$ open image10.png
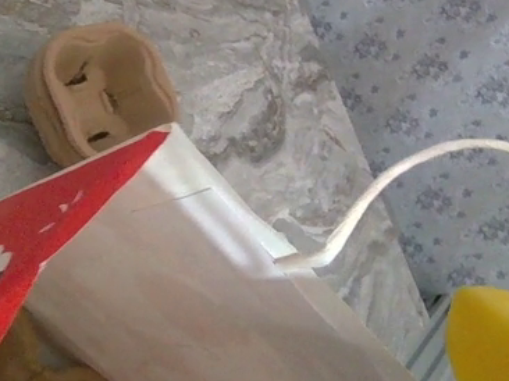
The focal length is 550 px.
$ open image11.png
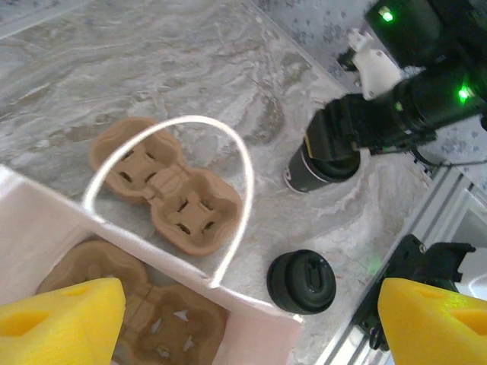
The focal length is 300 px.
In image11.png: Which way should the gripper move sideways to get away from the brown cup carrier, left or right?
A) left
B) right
B) right

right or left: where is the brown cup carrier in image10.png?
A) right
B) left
B) left

